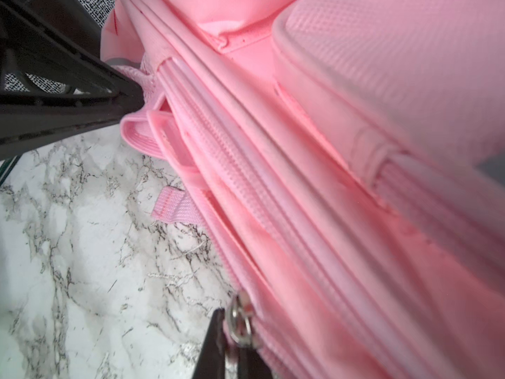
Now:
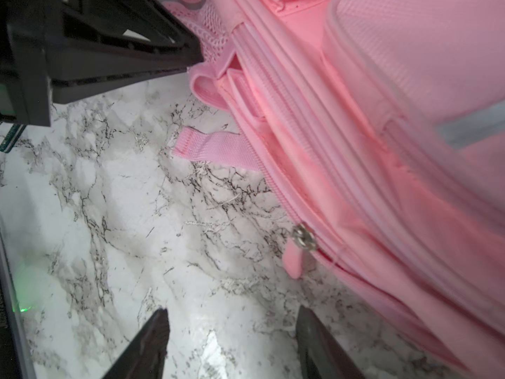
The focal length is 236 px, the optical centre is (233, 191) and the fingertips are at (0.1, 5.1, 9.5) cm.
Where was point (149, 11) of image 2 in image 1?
[75, 63]
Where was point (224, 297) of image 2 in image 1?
[183, 366]
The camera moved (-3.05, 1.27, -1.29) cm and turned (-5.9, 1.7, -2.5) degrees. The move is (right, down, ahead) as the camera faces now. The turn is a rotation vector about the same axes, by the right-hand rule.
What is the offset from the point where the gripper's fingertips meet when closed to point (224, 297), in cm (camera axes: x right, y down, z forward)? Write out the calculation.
Match in image 1: (183, 366)
Lens distortion: small
Corrected for the turn = (183, 366) rotated by (5.9, -1.7, 2.5) degrees = (173, 330)
Disparity in x = 173 - 224 = -51 px
Pixels from centre = 173 - 233 = -60 px
Depth = (focal length * move right - pixels from centre * move ahead) / disparity = (236 * (-3.05) - (-60) * (-1.29)) / (-51) = (-719.8 - 77.4) / (-51) = -797.2 / (-51) = 15.6 cm
Right of the camera: about -0.6 cm
Down from the camera: about 6.5 cm
From the fingertips = (right, down, depth) - fingertips = (-0.6, 6.5, 15.6) - (0.1, 5.1, 9.5) = (-0.7, 1.4, 6.1) cm
Would the fingertips close on that exact spot? no
